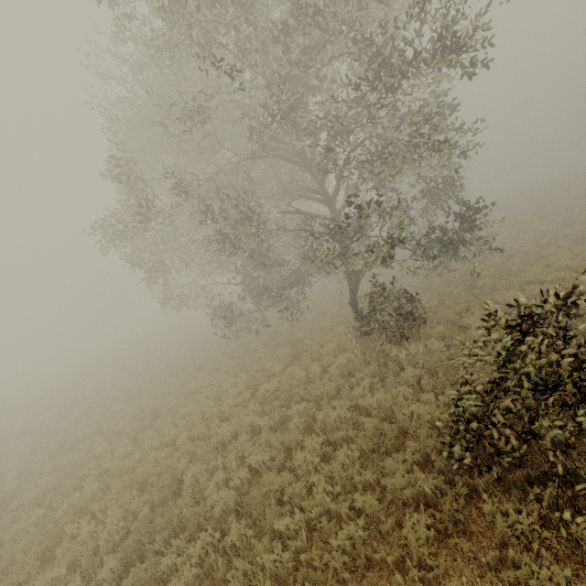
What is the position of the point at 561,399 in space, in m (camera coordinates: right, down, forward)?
(3.32, 1.32, 3.62)

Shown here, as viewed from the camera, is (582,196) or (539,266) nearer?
(539,266)

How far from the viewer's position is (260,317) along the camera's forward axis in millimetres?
15219

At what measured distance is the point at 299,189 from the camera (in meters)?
14.0

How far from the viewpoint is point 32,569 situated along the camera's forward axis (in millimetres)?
6711

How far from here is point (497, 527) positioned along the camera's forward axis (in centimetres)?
421

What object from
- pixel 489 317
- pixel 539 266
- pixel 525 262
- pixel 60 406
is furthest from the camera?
pixel 60 406

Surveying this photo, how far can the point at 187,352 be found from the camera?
837 inches

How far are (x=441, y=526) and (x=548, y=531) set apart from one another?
1.42 meters

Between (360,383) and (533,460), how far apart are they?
4806 millimetres

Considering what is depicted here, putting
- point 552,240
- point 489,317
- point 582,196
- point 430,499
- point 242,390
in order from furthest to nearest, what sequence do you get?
point 582,196 → point 552,240 → point 242,390 → point 489,317 → point 430,499

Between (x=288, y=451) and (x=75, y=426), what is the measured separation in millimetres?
13439

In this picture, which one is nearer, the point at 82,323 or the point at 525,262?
the point at 525,262

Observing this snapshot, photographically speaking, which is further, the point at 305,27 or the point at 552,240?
the point at 552,240

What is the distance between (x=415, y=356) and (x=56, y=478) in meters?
13.0

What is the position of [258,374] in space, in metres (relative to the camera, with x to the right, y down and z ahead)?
(-1.47, 3.51, 12.54)

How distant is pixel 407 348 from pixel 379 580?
702 centimetres

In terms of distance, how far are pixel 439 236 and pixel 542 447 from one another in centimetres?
769

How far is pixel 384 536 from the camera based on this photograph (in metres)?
4.98

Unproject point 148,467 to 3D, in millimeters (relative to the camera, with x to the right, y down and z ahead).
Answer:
(-4380, 5297, 8898)

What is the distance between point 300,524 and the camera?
16.6 feet

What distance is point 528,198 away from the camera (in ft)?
108
